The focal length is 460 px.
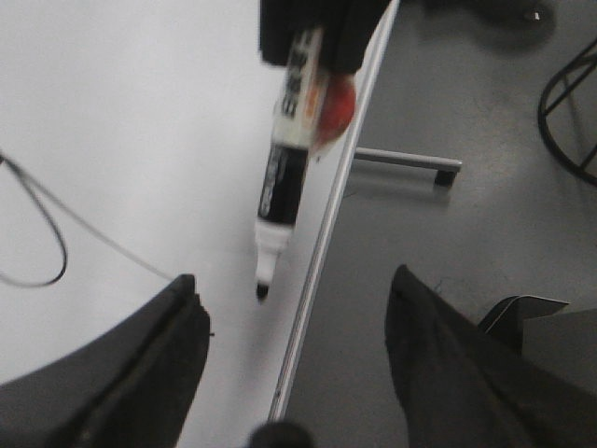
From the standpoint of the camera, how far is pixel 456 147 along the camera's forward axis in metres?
1.544

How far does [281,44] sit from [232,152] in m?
0.246

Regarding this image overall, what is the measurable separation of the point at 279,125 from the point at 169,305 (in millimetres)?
83

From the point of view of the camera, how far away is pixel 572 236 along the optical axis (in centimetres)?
133.7

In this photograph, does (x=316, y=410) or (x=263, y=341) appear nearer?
(x=263, y=341)

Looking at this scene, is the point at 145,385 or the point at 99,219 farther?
the point at 99,219

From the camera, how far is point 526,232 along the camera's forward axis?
1.357 meters

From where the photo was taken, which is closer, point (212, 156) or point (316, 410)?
point (212, 156)

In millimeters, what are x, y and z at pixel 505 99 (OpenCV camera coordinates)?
(730, -369, 1635)

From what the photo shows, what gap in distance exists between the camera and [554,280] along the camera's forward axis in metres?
1.273

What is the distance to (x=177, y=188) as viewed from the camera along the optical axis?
35.4 centimetres

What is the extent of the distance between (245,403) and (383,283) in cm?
98.7

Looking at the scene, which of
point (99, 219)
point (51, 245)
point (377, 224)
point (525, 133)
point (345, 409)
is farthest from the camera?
point (525, 133)

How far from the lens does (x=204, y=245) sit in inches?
14.36

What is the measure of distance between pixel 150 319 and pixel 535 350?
0.930 metres

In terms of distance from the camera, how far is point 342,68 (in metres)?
0.154

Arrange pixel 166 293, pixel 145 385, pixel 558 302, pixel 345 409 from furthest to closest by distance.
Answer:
pixel 345 409 → pixel 558 302 → pixel 166 293 → pixel 145 385

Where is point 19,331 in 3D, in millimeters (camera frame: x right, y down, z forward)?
(-165, 75, 271)

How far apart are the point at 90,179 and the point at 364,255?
112.6 centimetres

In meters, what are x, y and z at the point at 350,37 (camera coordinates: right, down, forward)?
(0.017, -0.054, 0.149)

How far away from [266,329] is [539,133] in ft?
4.779

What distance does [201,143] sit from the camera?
37.2 centimetres

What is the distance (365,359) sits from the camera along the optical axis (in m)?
1.219
